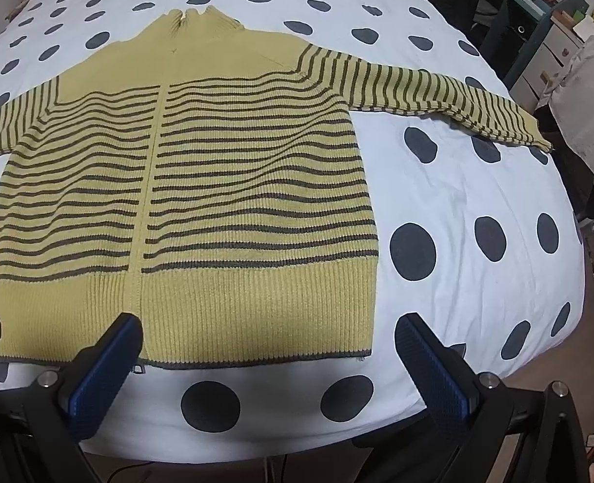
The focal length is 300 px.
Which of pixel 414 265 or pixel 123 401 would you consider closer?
pixel 123 401

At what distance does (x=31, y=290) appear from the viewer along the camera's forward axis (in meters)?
0.237

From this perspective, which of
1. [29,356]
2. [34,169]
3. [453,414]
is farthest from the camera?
[34,169]

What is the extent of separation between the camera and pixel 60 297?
24.5 centimetres

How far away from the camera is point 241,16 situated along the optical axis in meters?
0.488

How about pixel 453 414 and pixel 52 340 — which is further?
pixel 52 340

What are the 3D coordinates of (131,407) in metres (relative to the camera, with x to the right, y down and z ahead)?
(-0.162, 0.172, 0.239)

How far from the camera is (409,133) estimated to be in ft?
1.307

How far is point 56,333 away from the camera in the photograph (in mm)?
232

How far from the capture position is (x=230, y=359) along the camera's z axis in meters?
0.264

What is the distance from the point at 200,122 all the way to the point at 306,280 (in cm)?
23.4

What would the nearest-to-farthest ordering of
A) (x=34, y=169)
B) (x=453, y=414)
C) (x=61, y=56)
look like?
(x=453, y=414)
(x=34, y=169)
(x=61, y=56)

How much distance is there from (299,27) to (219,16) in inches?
6.28

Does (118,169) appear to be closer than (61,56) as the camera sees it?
Yes

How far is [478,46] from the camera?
4.026 feet

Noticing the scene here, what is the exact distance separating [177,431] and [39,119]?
0.487m

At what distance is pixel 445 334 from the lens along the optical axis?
30.2 centimetres

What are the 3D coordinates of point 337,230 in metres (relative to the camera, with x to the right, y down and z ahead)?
(0.042, -0.011, 0.311)

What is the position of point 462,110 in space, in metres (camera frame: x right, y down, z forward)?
(0.274, -0.206, 0.404)

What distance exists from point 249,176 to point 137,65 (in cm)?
29.5

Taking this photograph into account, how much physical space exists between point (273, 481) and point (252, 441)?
0.989 ft

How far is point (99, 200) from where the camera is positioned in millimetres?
289

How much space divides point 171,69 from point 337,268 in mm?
376
